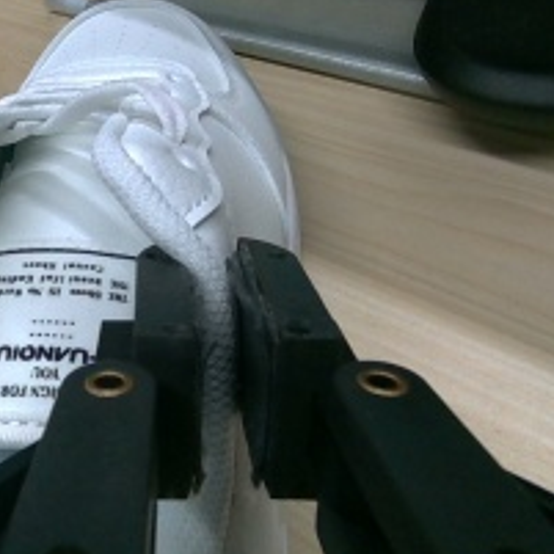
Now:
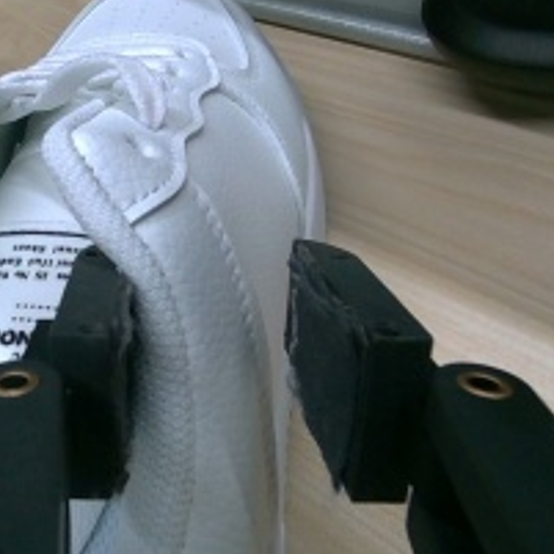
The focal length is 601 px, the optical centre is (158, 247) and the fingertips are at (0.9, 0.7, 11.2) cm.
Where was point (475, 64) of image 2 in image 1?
[471, 103]
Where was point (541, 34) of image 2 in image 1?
[537, 76]
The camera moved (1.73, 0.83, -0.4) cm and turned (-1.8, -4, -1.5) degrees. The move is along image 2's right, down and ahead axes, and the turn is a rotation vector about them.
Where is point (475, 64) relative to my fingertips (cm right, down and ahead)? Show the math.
Match in image 1: (471, 103)
Lens distortion: small
Without the rotation = (471, 103) rotated by (1.8, 4, 1.5) degrees = (533, 86)
Parallax in x = 533 - 475 = 58 px
Pixels from centre = 533 - 158 = 375 px
Depth = (focal length * move right - pixels from centre * move ahead) / parallax = (601 * 1.73 - 375 * (-0.4)) / 58 = (1039.73 - (-150)) / 58 = 1189.73 / 58 = 20.5 cm
Right of the camera = (x - centre x) * depth / focal length = (475 - 158) * 20.5 / 601 = 10.8 cm
Down from the camera = (y - centre y) * depth / focal length = (64 - 247) * 20.5 / 601 = -6.2 cm
Offset = (right, down, depth) - fingertips = (10.8, -6.2, 20.5) - (0.9, 0.7, 11.2) = (9.9, -6.9, 9.3) cm
Is that point where the fingertips would close? no
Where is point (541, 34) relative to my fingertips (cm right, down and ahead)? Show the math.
Match in image 1: (537, 76)
Lens distortion: small
Without the rotation = (537, 76) rotated by (1.8, 4, 1.5) degrees = (607, 58)
Parallax in x = 607 - 541 = 66 px
Pixels from centre = 607 - 158 = 449 px
Depth = (focal length * move right - pixels from centre * move ahead) / parallax = (601 * 1.73 - 449 * (-0.4)) / 66 = (1039.73 - (-179.6)) / 66 = 1219.33 / 66 = 18.5 cm
Right of the camera = (x - centre x) * depth / focal length = (541 - 158) * 18.5 / 601 = 11.8 cm
Down from the camera = (y - centre y) * depth / focal length = (34 - 247) * 18.5 / 601 = -6.6 cm
Offset = (right, down, depth) - fingertips = (11.8, -6.6, 18.5) - (0.9, 0.7, 11.2) = (10.9, -7.3, 7.3) cm
Is that point where the fingertips would close? no
